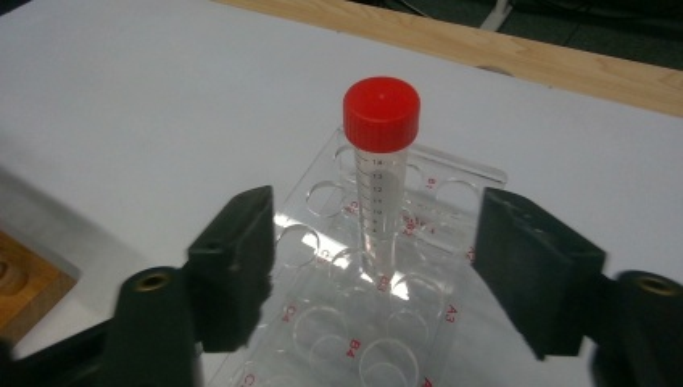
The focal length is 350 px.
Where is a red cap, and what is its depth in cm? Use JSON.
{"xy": [380, 100], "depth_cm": 9.2}
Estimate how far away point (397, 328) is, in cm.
11.4
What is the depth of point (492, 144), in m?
0.250
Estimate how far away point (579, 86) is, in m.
0.308
